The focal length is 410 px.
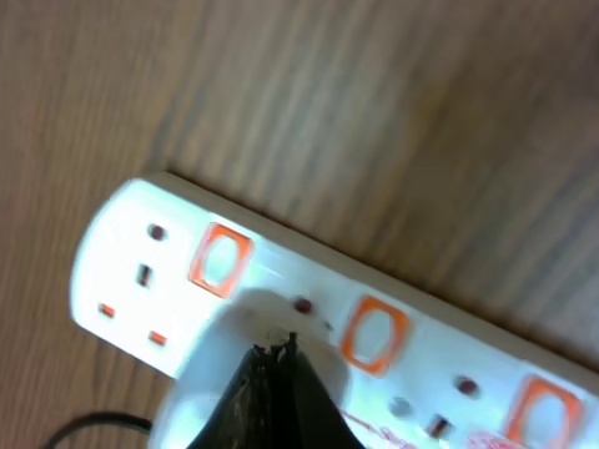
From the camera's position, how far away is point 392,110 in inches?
5.14

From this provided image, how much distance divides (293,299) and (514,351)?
6.9 cm

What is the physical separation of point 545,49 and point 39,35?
0.177m

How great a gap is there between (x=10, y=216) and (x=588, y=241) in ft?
0.750

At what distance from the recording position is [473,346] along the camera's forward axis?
0.403 feet

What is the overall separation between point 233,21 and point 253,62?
15mm

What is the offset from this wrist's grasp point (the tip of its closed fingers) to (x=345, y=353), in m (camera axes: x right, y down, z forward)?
(0.018, 0.006, 0.033)

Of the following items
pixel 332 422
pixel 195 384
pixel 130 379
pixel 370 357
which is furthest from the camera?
pixel 130 379

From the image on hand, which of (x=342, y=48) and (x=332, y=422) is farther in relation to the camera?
(x=342, y=48)

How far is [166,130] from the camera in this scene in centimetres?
15.0

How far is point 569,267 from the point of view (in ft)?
0.427

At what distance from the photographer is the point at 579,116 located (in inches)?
4.68

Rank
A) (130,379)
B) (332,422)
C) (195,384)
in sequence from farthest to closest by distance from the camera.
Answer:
1. (130,379)
2. (195,384)
3. (332,422)

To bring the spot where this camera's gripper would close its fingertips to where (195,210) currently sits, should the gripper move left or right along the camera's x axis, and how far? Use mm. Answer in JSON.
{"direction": "left", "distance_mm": 31}

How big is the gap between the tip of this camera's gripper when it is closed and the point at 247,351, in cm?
1.3

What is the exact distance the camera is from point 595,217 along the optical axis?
12.5 centimetres

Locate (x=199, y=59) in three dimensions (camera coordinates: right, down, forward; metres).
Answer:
(-0.035, -0.058, 0.141)

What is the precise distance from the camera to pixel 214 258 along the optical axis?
13.3 cm

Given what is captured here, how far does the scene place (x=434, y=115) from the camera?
0.128 meters

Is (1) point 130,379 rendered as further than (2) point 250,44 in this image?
Yes

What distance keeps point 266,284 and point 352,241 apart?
35mm

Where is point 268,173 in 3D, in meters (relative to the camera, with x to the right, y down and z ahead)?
(-0.011, -0.018, 0.145)

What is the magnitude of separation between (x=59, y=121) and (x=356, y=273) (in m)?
0.134

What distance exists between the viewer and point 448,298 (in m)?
0.142

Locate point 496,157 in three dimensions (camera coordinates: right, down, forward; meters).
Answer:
(0.061, -0.021, 0.127)

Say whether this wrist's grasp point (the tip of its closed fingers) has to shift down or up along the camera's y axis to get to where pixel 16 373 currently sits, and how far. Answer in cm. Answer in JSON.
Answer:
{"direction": "down", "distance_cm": 4.5}

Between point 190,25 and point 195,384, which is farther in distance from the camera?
point 190,25
